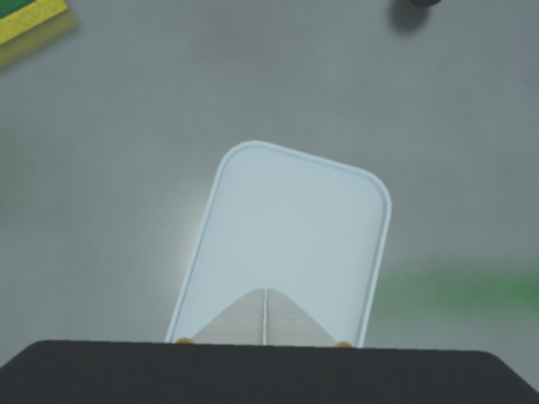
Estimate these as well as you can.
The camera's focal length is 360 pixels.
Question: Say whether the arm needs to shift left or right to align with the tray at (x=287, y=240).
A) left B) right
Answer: B

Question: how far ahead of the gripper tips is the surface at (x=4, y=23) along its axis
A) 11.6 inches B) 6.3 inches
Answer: B

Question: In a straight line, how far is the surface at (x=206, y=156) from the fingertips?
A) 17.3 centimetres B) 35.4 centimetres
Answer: A

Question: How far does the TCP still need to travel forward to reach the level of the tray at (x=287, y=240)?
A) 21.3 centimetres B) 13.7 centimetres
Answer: B

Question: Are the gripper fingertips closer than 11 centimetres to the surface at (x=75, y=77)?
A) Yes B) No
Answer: B

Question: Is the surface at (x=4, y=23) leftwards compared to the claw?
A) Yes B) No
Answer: A

